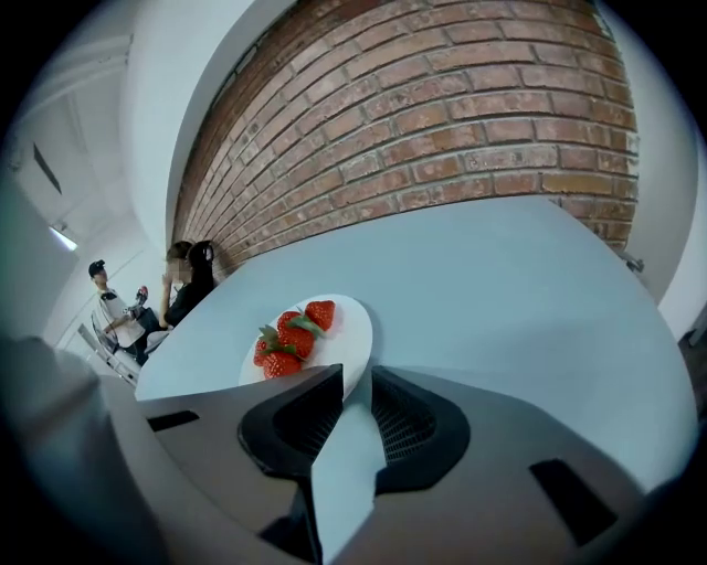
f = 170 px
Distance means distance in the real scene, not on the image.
the spot at (371,181)–the spot at (310,306) distance = 0.37 metres
the spot at (471,149) depth = 0.25 metres
the spot at (491,361) or the spot at (371,181) in front = the spot at (491,361)
